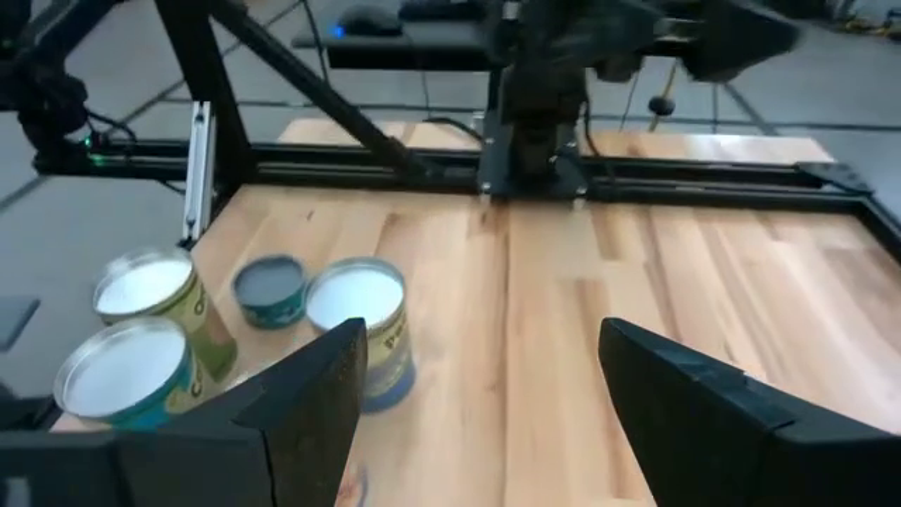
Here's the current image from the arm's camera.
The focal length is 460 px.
the shiny-topped can at (358, 289) separation from fingertips: 207 mm
